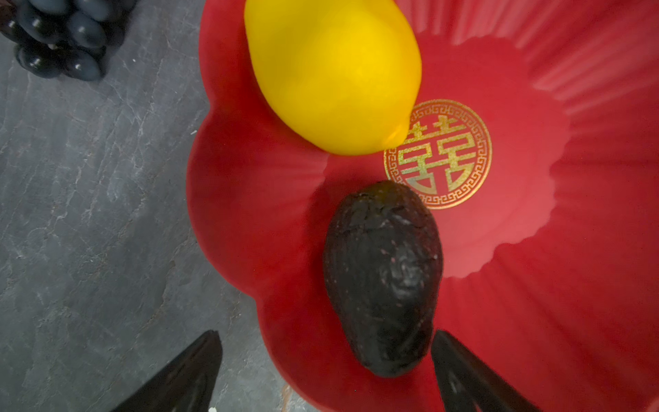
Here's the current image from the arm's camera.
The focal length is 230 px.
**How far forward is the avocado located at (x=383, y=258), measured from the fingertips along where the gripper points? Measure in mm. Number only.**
10

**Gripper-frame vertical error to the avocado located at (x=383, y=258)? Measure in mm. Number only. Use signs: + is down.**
-31

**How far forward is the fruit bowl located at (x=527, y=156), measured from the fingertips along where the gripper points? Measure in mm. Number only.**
64

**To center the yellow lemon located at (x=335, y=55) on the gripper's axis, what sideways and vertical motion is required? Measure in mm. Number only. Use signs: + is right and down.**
[+3, -97]

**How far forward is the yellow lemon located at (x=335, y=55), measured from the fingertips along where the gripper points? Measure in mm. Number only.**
39

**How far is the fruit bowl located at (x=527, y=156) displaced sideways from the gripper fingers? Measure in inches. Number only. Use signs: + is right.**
+4.4

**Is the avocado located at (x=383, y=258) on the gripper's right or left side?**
right

